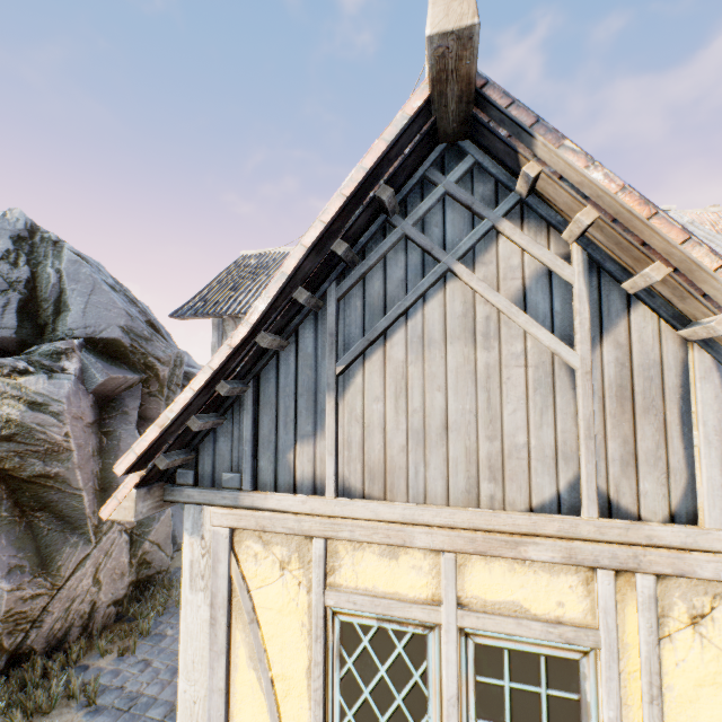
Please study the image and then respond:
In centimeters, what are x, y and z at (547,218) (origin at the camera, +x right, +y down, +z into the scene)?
(117, -89, 226)

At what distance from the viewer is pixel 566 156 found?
6.23 feet

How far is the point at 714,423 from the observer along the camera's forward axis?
1.98 m

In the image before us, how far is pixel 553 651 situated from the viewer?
2109 mm

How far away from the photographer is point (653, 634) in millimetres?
1965

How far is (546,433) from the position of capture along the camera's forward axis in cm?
222

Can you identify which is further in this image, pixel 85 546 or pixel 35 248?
pixel 35 248

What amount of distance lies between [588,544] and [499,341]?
1.27 meters

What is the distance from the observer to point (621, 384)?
214 centimetres

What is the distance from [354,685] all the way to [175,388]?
8009 mm

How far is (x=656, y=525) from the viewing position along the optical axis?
79.2 inches

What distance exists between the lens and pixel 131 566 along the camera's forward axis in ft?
20.6

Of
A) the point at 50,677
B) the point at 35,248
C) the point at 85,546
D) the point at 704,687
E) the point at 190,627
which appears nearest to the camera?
the point at 704,687

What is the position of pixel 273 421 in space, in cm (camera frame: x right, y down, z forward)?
(-65, 45, 267)

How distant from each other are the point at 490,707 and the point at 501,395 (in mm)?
1874

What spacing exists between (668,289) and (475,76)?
1553 millimetres

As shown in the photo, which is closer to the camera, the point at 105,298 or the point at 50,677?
the point at 50,677

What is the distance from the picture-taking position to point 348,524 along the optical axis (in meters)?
2.41

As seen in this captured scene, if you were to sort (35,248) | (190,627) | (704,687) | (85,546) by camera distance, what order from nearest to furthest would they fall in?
(704,687)
(190,627)
(85,546)
(35,248)

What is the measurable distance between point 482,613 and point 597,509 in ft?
3.04

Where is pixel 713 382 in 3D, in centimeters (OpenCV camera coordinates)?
(195, 12, 200)

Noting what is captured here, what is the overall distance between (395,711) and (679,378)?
2.68m

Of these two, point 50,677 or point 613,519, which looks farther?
point 50,677
